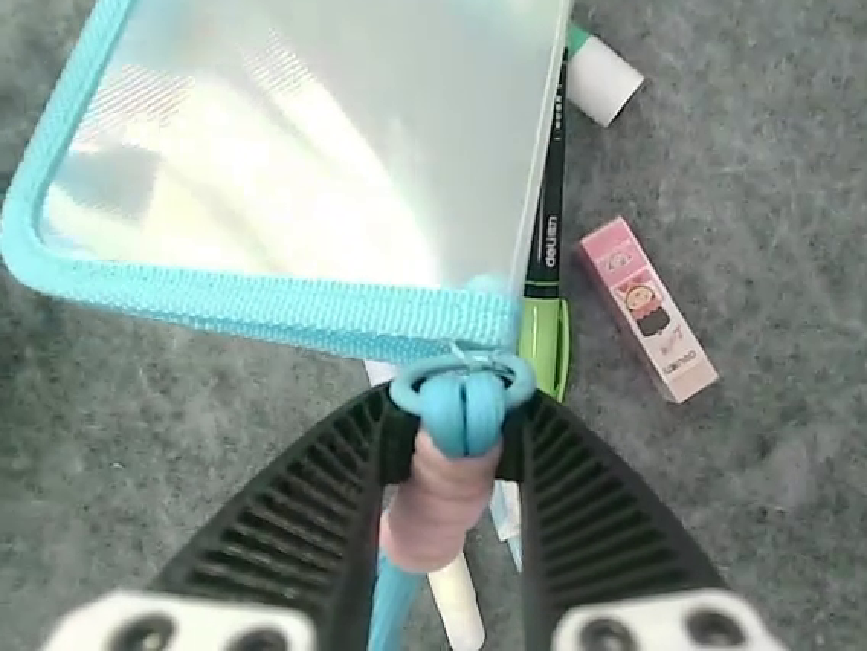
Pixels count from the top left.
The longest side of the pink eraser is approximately 0.058 m.
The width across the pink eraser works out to 0.017 m.
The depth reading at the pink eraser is 0.212 m.
